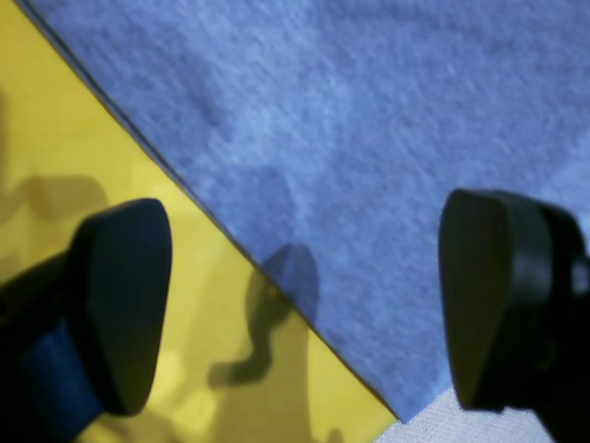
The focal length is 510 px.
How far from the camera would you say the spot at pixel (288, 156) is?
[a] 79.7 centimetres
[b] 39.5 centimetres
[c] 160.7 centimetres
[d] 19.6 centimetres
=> d
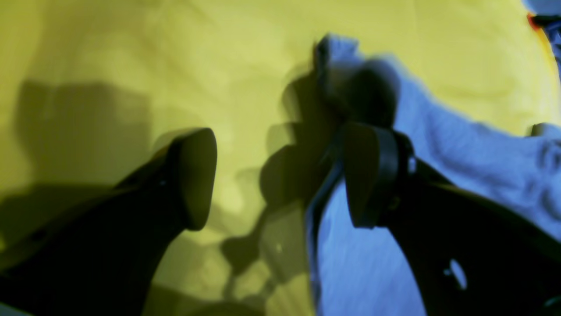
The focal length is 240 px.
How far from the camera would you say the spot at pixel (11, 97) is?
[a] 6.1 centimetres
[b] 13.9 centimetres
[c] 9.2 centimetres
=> c
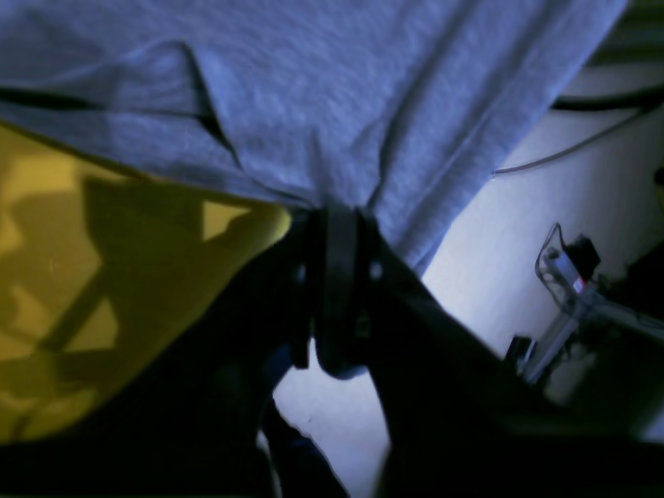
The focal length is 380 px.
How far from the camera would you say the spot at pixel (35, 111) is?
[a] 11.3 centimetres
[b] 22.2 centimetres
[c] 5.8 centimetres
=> a
